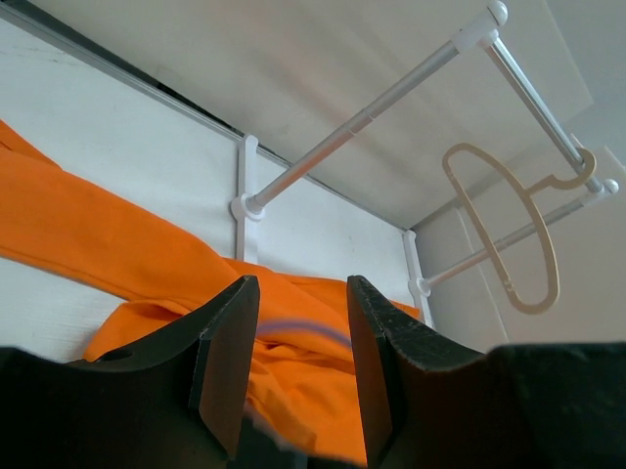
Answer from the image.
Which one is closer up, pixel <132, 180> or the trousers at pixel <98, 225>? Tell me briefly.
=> The trousers at pixel <98, 225> is closest.
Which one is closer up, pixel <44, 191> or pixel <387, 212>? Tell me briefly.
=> Pixel <44, 191> is closest.
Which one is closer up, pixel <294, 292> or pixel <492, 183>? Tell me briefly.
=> Pixel <294, 292> is closest.
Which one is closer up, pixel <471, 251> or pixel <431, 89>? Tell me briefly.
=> Pixel <431, 89> is closest.
